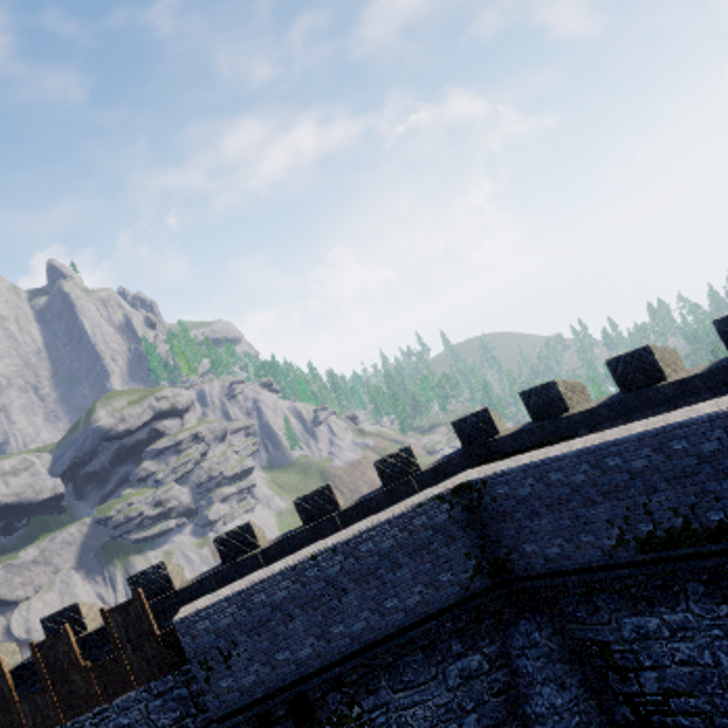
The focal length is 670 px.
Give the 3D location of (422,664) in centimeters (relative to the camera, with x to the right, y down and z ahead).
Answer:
(147, 761, 1805)

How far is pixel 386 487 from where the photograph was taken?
72.2 ft

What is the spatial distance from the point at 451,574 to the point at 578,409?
595 centimetres

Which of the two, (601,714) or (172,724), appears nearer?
(601,714)

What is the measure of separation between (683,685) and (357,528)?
8.06 meters

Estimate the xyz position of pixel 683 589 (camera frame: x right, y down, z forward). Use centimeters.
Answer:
(684, 476, 1509)

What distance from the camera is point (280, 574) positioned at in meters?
17.7

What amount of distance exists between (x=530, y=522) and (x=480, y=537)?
1591 millimetres

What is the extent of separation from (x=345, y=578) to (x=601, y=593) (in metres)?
6.18

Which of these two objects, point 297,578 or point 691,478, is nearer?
point 691,478

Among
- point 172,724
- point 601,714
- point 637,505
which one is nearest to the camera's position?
point 637,505

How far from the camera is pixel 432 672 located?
18048 mm

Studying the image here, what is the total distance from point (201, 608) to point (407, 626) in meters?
5.26

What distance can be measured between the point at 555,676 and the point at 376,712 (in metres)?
4.63

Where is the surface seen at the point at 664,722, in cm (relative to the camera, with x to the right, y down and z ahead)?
(687, 813, 1641)

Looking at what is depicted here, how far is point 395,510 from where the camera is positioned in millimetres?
17978

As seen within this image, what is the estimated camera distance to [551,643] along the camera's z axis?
17.2 metres

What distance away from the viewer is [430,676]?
18041 mm

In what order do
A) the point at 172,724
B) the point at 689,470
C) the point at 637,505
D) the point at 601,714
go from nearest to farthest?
the point at 689,470
the point at 637,505
the point at 601,714
the point at 172,724

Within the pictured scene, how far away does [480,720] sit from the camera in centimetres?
1802

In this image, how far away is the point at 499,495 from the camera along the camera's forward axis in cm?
1693

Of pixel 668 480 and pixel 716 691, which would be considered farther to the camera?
pixel 716 691

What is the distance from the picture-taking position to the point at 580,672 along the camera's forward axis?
17184 mm
